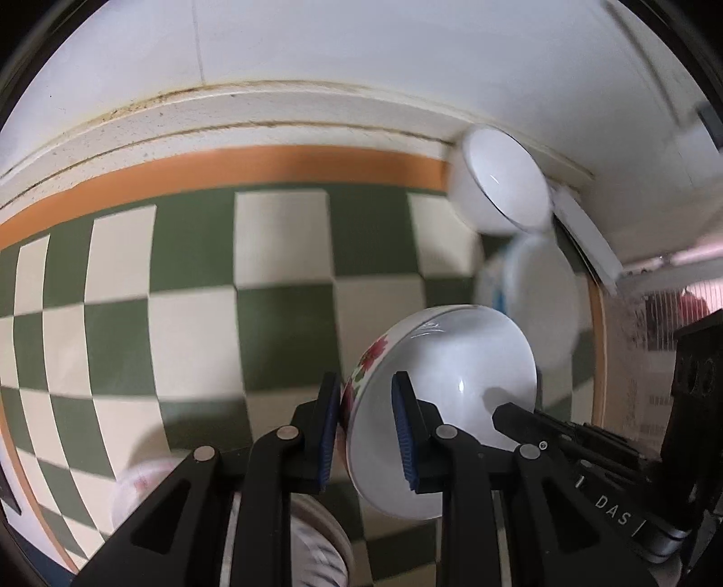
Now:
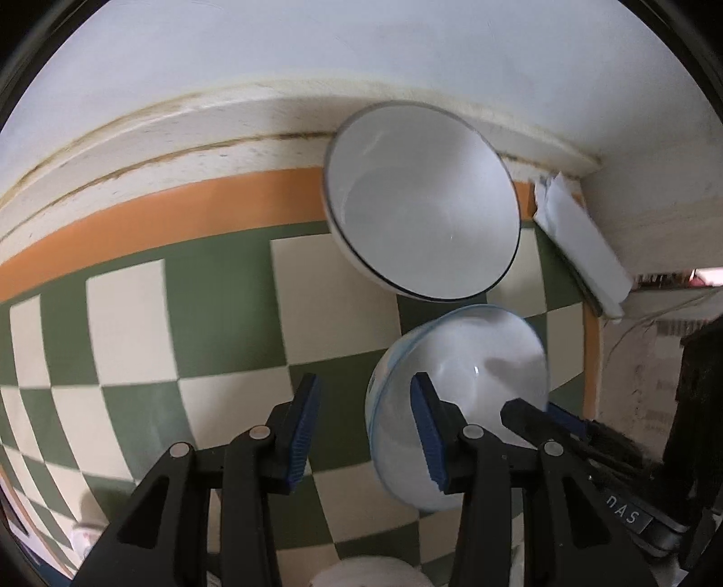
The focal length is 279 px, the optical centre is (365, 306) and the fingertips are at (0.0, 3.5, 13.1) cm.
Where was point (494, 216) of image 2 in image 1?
[528, 201]
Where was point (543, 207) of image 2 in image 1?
[555, 202]
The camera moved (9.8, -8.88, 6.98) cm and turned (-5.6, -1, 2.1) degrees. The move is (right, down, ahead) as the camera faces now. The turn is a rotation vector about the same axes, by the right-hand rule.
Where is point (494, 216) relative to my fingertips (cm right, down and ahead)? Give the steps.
In image 1: (528, 201)
Lens distortion: too large to triangulate
Depth by eye: about 15.1 cm
Right of the camera: about 7.9 cm
Down from the camera: about -5.5 cm
Offset = (right, down, depth) - fingertips = (7.9, -5.5, 15.1) - (0.0, 3.5, 13.1) = (7.9, -9.0, 2.0) cm
Between the fingers? no
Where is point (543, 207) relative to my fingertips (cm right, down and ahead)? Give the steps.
In image 1: (555, 202)
Lens distortion: too large to triangulate
Depth by eye: about 21.0 cm
Right of the camera: about 16.8 cm
Down from the camera: about -9.3 cm
Offset = (right, down, depth) - fingertips = (16.8, -9.3, 21.0) - (0.0, 3.5, 13.1) = (16.8, -12.8, 7.9) cm
Between the fingers? no
